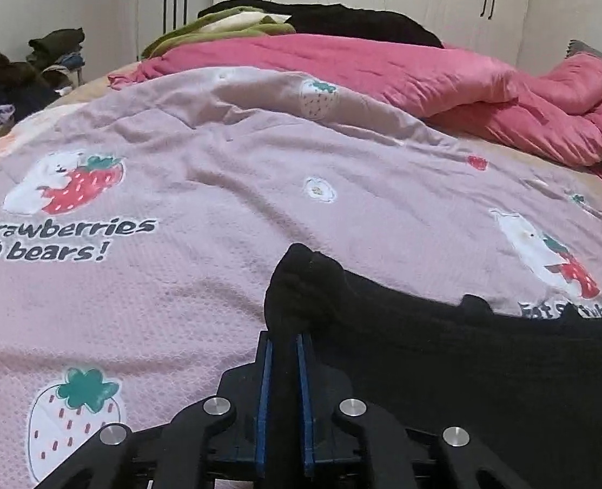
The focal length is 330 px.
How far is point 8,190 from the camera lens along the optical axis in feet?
0.89

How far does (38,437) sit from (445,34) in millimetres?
2815

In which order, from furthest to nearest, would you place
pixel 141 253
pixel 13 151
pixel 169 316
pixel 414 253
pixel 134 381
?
pixel 13 151, pixel 414 253, pixel 141 253, pixel 169 316, pixel 134 381

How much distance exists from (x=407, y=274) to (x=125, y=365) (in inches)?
8.45

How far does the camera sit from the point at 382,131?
1.675 ft

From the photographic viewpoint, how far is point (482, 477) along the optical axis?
0.05m

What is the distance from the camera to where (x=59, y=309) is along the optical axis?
178mm

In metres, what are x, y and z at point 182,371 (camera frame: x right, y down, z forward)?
(-0.065, 0.070, 0.166)

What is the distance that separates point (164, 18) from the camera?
2.27m

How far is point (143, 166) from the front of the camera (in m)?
0.33

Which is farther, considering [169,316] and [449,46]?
[449,46]

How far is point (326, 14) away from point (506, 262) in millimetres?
797

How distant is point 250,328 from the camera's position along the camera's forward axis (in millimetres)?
194

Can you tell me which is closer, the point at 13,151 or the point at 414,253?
the point at 414,253

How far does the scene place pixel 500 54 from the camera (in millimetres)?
2025

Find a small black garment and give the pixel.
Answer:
(527, 394)

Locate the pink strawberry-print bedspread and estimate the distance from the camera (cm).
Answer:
(175, 199), 28.5 cm

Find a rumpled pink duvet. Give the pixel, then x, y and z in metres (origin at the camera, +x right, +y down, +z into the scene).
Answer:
(472, 86), at (0.392, -0.362, 0.625)

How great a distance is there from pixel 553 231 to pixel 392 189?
0.27 meters

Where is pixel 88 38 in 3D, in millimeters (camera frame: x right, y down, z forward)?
(-1617, -1657, 1843)
